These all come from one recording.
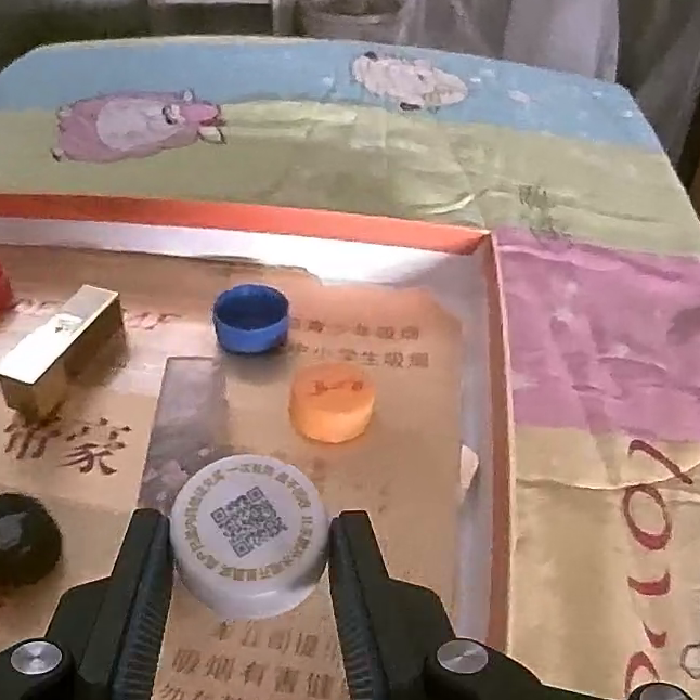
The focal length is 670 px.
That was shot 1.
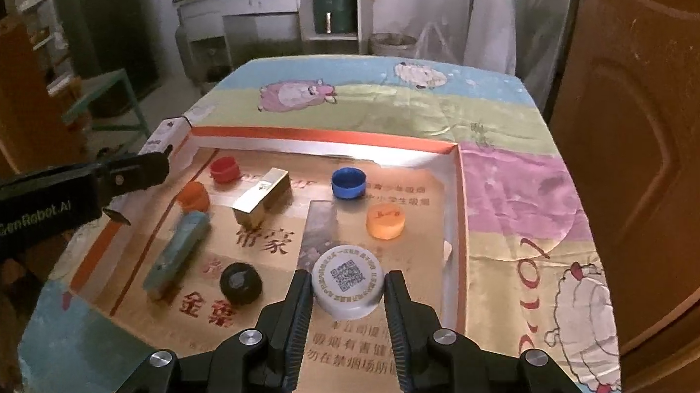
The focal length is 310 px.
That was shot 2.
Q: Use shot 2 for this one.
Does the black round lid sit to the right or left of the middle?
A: Left.
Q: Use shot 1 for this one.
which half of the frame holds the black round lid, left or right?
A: Left.
